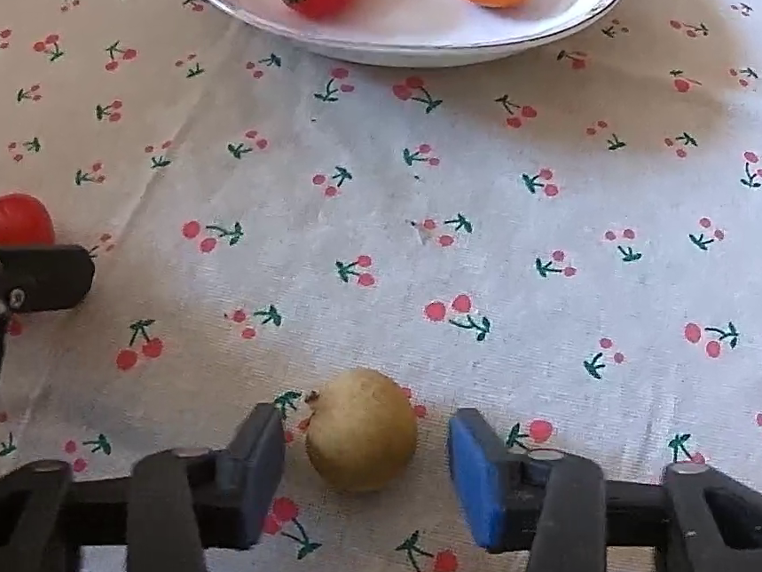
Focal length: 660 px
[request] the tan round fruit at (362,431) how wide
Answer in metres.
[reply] around 0.025 m
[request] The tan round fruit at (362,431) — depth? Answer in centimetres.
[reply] around 13.5 cm
